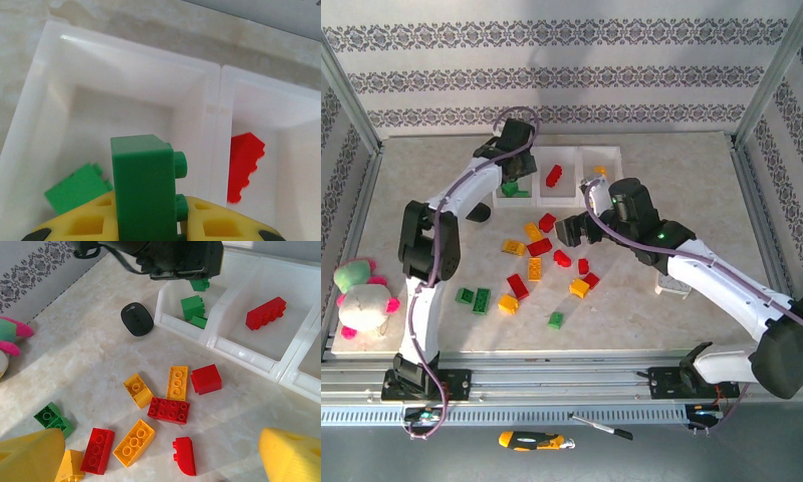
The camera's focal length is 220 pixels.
The camera sees the white tray at [214, 105] at a depth of 0.151 metres.
Looking through the camera, pixel [234, 208] is about 0.216 metres away.
The z-distance from the camera to the red brick at [244, 163] is 0.193 metres.
Of pixel [60, 227] and pixel [286, 226], the more distant from the viewpoint is pixel [286, 226].
Relative to the camera, pixel [260, 23] sits at a depth of 0.286 metres.
The depth of the upright green brick at [144, 194] is 0.067 metres.
